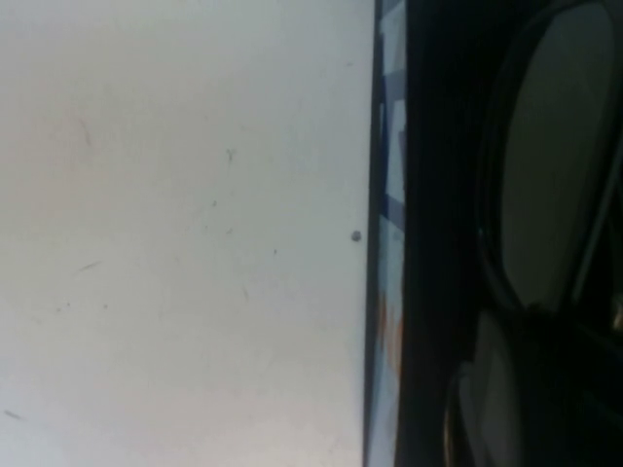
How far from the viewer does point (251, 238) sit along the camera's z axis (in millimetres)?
181

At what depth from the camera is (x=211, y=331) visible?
186mm

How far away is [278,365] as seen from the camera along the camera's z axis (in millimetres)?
189

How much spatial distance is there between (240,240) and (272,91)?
0.149ft

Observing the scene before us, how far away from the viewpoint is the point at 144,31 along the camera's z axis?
168 mm

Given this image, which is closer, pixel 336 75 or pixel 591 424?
pixel 591 424

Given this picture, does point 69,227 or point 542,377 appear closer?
point 542,377

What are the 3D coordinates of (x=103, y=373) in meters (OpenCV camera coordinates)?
(-0.065, 0.040, 0.187)

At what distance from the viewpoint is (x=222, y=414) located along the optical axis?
0.192 m

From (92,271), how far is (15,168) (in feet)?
0.122

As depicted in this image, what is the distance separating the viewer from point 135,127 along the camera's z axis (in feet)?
0.569

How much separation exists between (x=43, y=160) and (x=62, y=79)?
24 mm

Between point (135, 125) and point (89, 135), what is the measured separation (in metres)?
0.014

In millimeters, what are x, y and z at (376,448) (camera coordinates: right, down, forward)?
(21, 65, 192)

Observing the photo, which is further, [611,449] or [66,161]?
[66,161]

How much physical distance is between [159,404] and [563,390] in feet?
0.455

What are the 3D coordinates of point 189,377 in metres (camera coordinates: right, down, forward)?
(-0.038, 0.042, 0.189)

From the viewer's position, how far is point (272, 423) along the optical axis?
7.61 inches

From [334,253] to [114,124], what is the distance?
75mm

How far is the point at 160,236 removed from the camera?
180mm

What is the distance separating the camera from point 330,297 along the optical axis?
18.6 cm
